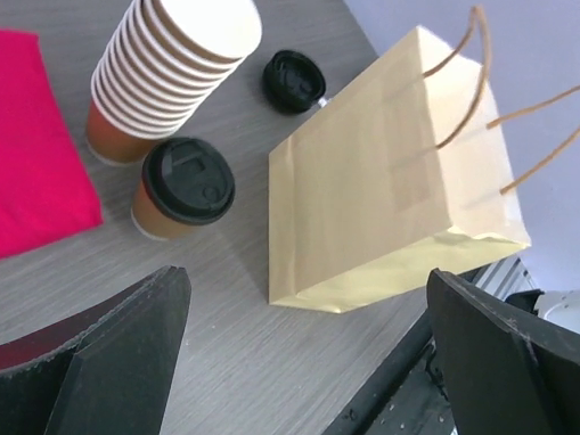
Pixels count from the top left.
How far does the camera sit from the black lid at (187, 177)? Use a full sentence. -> Looking through the camera, the black lid at (187, 177) is about 40.6 cm away.
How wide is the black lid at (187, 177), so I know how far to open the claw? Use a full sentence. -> Width-wise, the black lid at (187, 177) comes in at 8.2 cm.
